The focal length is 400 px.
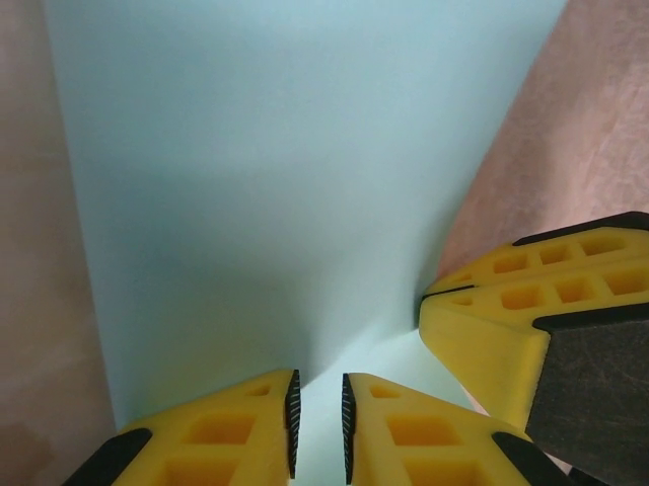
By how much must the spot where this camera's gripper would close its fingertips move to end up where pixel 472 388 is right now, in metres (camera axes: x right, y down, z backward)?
(0.041, 0.004, -0.013)

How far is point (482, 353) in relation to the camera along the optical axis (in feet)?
0.329

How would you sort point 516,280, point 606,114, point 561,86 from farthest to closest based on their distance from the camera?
point 606,114 > point 561,86 > point 516,280

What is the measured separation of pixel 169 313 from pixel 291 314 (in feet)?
0.093

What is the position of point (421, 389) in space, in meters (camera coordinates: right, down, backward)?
(0.035, 0.049, -0.136)

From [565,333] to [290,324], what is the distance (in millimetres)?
59

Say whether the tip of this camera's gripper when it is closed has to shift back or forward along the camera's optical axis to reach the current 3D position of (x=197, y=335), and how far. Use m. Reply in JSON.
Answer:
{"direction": "back", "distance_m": 0.018}

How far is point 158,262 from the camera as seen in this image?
6.8cm

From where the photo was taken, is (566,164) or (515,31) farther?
(566,164)

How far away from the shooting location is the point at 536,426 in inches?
3.78

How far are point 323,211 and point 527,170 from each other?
0.109 m

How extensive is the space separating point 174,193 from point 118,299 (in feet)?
0.065

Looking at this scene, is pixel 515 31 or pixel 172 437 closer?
pixel 172 437

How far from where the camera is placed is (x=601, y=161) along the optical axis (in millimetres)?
220

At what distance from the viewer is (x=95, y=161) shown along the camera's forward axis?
5.9cm

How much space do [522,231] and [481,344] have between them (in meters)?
0.087

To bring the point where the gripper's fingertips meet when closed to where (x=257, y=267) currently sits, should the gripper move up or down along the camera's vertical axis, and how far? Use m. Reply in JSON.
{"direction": "up", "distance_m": 0.030}

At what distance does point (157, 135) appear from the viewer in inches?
2.53

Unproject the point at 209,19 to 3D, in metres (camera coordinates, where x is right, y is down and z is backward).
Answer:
(-0.018, -0.038, -0.066)

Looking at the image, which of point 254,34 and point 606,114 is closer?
point 254,34

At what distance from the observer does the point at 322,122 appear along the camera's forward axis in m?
0.086

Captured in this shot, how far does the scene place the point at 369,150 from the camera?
9.7 cm

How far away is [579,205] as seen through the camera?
0.686ft

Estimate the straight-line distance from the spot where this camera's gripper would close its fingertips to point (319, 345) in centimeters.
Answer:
1.1

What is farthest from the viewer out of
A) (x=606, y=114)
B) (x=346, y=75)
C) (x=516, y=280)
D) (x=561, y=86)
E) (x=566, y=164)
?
(x=606, y=114)

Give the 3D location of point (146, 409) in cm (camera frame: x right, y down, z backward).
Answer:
(-3.1, 3.0, -7.2)

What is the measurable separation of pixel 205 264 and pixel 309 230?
0.025m
